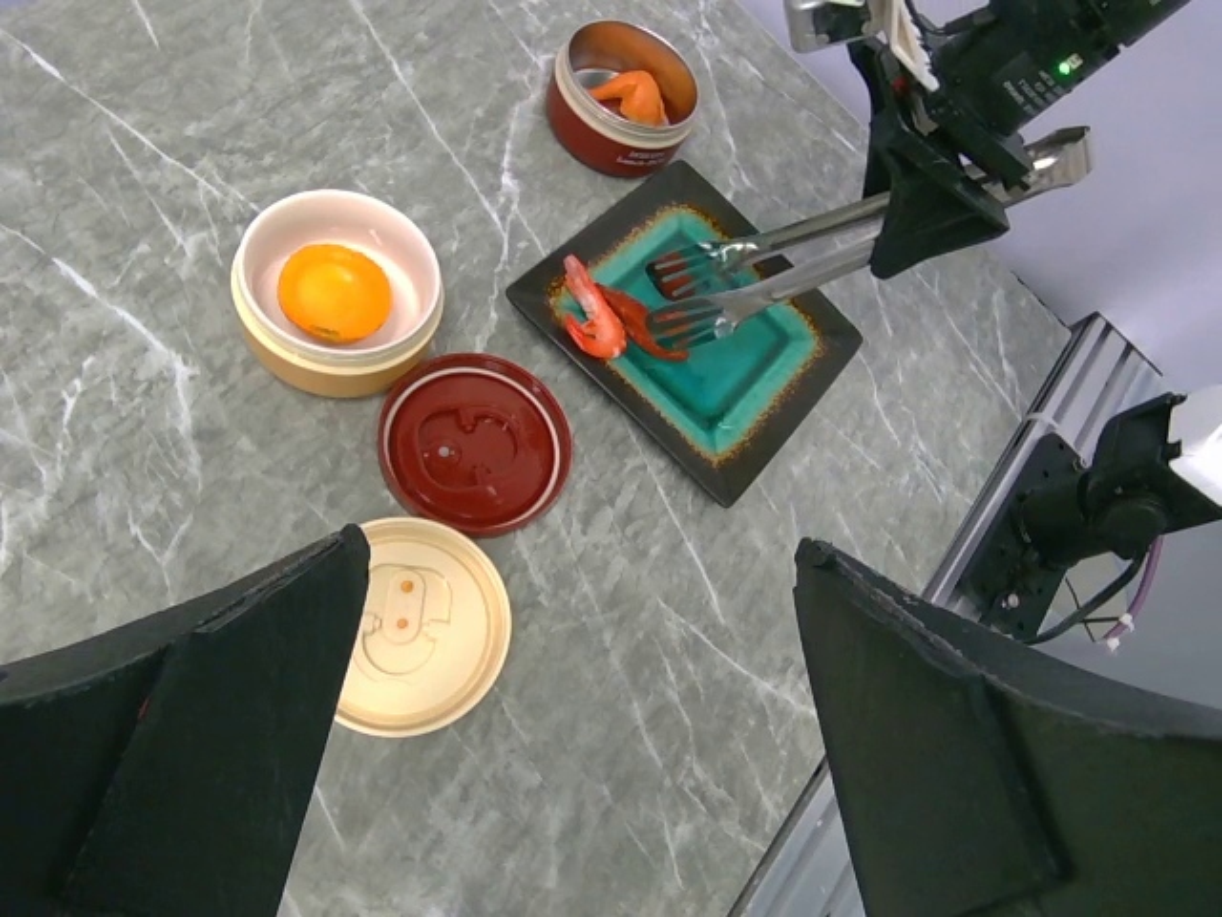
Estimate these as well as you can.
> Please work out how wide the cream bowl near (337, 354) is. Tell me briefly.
I'd estimate 11.3 cm.
